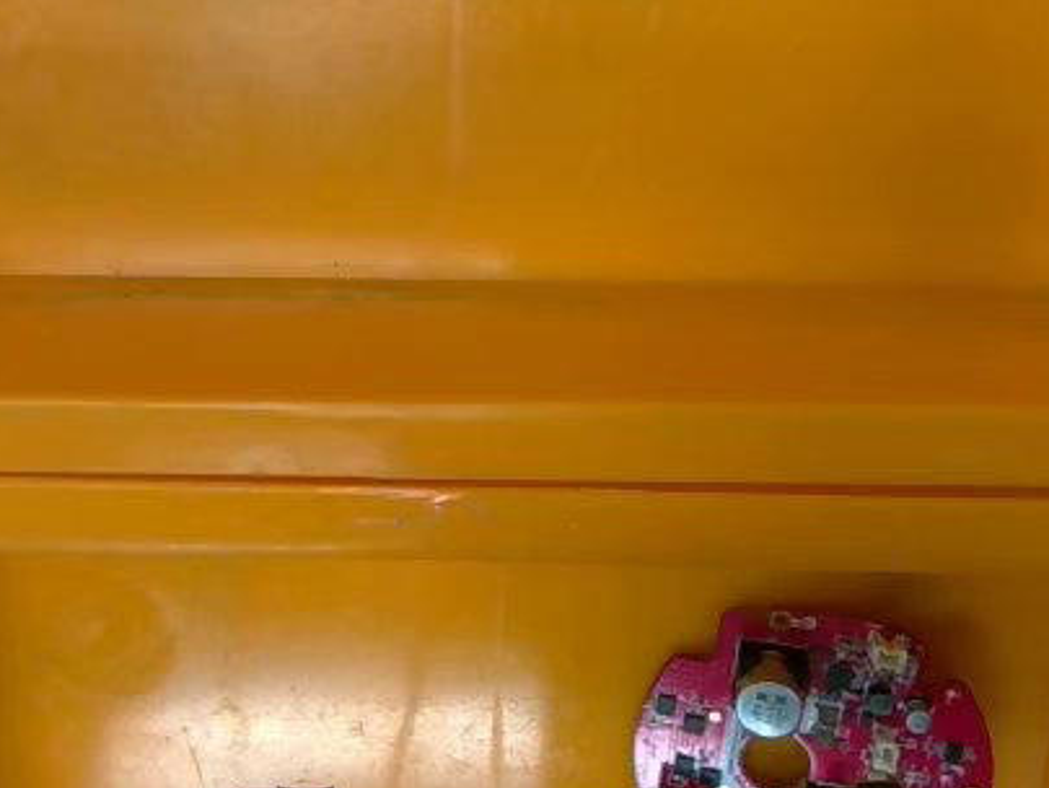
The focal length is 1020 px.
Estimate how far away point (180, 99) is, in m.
0.225
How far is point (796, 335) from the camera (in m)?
0.211
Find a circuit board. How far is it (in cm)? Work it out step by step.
Location: (718, 763)
Edge pixels: (635, 768), (980, 714)
Apparent span = √((980 - 635)² + (768 - 714)²) = 349 px
Real span ≈ 9.0 cm
Distance from the camera = focal length · real span / apparent span = 1020 · 9.0 / 349 = 26.3 cm
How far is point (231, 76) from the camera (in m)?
0.224
